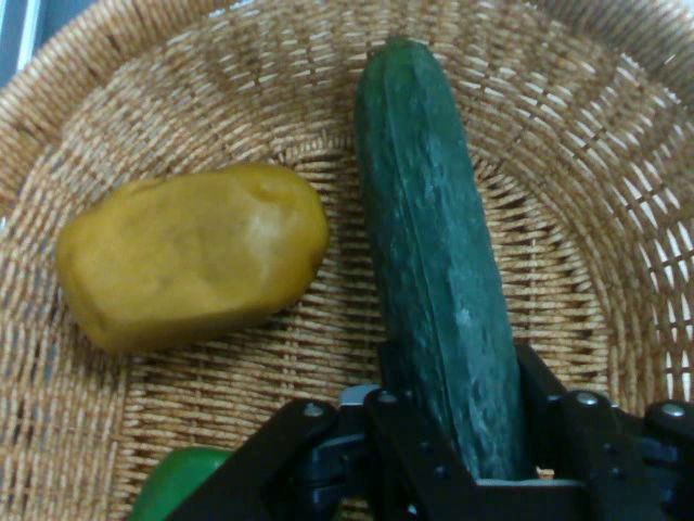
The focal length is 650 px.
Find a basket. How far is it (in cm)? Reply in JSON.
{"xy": [607, 163], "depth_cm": 22.0}
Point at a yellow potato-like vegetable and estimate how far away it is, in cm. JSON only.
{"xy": [190, 255], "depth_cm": 20.7}
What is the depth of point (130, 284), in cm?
20.7
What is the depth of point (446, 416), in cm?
14.9
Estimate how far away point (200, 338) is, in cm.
22.2
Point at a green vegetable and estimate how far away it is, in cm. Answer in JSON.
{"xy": [175, 482], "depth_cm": 18.4}
